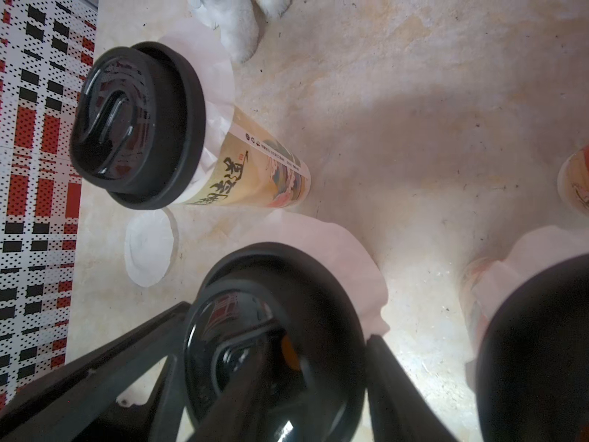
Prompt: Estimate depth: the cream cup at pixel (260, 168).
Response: About 19.6 cm

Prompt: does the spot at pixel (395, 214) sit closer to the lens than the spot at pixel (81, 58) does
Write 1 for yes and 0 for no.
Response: 1

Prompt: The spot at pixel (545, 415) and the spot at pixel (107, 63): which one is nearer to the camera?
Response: The spot at pixel (545, 415)

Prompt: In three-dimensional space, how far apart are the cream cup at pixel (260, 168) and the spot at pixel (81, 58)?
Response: About 60.0 cm

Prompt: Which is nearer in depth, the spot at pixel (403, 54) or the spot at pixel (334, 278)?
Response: The spot at pixel (334, 278)

